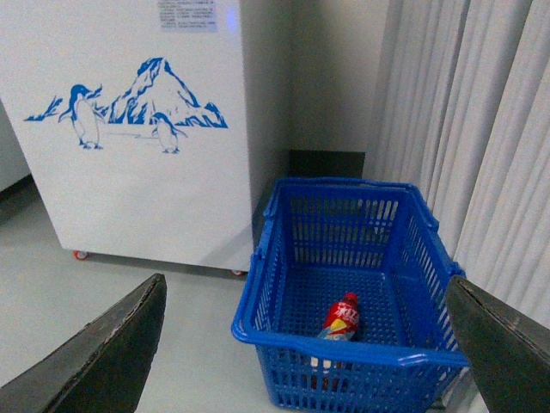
The drink at column 341, row 317 — depth?
1. 95.5 centimetres 2. 67.0 centimetres
-> 2
depth of the spot at column 318, row 300
1. 115.6 centimetres 2. 77.3 centimetres 3. 173.0 centimetres 4. 258.7 centimetres
-> 2
Compared with the spot at column 383, row 169, is the spot at column 105, row 78 closer to the camera?
1. No 2. Yes
-> 2
Is the spot at column 372, row 396 or the spot at column 118, row 342 the nearer one?
1. the spot at column 372, row 396 2. the spot at column 118, row 342
-> 2
How far does the camera sit from the spot at column 494, row 366?
1. 4.8 centimetres 2. 8.1 centimetres
-> 2
Could you estimate how far the spot at column 323, row 395 is from the camera?
1. 30.9 centimetres 2. 165.2 centimetres 3. 54.1 centimetres 4. 94.5 centimetres
-> 3
What's the spatial distance between the drink at column 341, row 317 and the spot at column 372, row 396?
1. 9.6 centimetres 2. 5.5 centimetres 3. 16.7 centimetres 4. 3.2 centimetres
-> 3
Tell me how far it is between the spot at column 118, row 342 and the spot at column 494, row 366.
1. 15.8 centimetres 2. 51.1 centimetres 3. 8.8 centimetres 4. 28.4 centimetres
-> 3
